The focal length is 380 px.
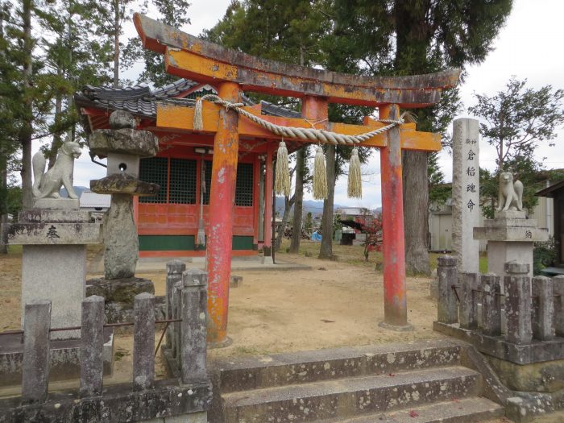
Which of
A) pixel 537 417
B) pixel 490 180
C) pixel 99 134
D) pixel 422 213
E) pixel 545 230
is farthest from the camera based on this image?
pixel 490 180

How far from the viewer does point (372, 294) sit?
7.59 m

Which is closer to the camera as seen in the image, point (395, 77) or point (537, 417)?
point (537, 417)

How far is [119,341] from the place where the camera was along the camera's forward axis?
454 cm

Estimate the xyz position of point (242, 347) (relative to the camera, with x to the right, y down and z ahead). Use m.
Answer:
(-0.43, 1.50, 4.19)

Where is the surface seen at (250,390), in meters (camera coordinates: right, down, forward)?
(-0.29, 1.65, 3.51)

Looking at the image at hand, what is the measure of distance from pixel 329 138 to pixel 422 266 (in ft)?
22.2

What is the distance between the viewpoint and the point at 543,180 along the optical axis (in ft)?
58.7

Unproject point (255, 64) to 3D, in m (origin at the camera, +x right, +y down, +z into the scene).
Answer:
(-0.32, -1.76, 4.56)

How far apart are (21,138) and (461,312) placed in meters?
14.6

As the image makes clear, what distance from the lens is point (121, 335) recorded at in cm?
477

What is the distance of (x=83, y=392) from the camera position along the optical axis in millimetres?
2650

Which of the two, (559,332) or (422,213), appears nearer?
(559,332)

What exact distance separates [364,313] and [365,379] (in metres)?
2.21

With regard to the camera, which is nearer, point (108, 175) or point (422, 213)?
point (108, 175)

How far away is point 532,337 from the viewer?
13.8ft

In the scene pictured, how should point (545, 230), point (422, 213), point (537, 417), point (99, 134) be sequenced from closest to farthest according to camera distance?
point (537, 417) < point (99, 134) < point (545, 230) < point (422, 213)

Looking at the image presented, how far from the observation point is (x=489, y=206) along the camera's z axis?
19094 millimetres

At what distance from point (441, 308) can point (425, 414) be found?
1694 millimetres

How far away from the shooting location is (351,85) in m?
5.10

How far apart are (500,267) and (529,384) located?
2.22 m

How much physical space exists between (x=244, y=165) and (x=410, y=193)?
5.20 meters

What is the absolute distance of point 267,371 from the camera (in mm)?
3578
